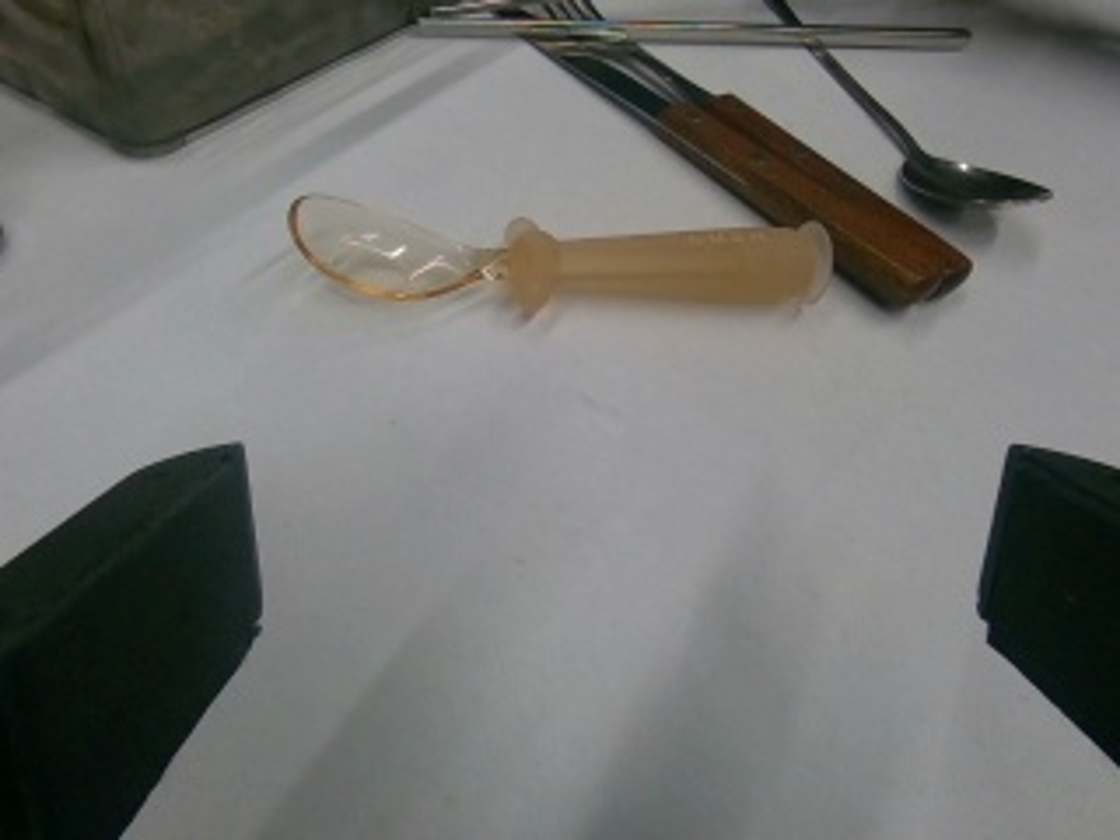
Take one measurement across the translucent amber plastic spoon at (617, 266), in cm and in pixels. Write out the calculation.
Physical span ≈ 12.8 cm
Endpoints: (300, 248), (828, 278)
Span in pixels = √((828 - 300)² + (278 - 248)²) = 529 px
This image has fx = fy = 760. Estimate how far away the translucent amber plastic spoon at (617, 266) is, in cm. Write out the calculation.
Depth = focal length × physical span / span in pixels = 760 × 12.8 / 529 = 18.4 cm
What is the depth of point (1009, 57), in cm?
33.1
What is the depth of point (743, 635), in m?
0.136
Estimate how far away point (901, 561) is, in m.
0.151
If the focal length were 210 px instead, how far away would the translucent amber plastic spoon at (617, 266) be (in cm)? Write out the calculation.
Depth = focal length × physical span / span in pixels = 210 × 12.8 / 529 = 5.1 cm
